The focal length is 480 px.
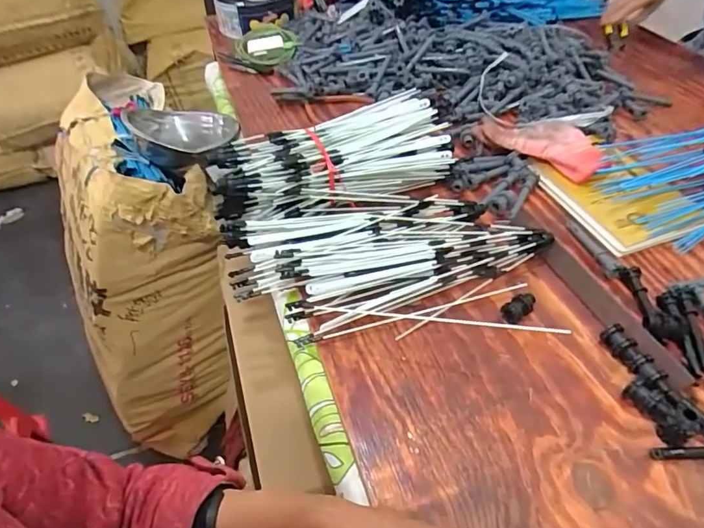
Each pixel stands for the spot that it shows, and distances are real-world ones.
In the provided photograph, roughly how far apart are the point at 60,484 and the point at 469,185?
591 mm

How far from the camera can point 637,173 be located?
67.2cm

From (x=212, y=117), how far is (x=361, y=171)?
45.1 cm

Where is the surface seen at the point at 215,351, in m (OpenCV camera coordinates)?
(-0.320, 0.204, 1.108)

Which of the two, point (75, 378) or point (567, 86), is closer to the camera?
point (567, 86)

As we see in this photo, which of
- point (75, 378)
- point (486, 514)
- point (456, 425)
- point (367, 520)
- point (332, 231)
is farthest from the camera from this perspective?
point (75, 378)

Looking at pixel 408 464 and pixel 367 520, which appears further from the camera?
pixel 408 464

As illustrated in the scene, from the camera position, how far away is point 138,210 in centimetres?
71.4

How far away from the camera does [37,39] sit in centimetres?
193.6

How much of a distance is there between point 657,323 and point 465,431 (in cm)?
22.8

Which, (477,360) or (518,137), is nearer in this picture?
(477,360)

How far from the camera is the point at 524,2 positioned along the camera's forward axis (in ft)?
3.603

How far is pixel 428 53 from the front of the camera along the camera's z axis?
0.930 metres

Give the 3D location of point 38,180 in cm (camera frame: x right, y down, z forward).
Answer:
(-145.6, -38.8, 219.0)

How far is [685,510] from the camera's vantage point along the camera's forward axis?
1.293 feet

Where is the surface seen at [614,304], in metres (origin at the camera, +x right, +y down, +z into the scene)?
(0.292, 0.046, 0.547)

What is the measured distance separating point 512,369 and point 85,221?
2.321ft

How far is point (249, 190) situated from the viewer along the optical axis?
1.842 ft

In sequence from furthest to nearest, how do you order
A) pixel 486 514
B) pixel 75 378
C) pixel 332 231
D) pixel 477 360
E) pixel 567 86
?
pixel 75 378, pixel 567 86, pixel 332 231, pixel 477 360, pixel 486 514

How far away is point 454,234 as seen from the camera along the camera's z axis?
1.815 ft

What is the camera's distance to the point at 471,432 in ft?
1.446

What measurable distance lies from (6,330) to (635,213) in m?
1.828

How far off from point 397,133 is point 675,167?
1.238 ft
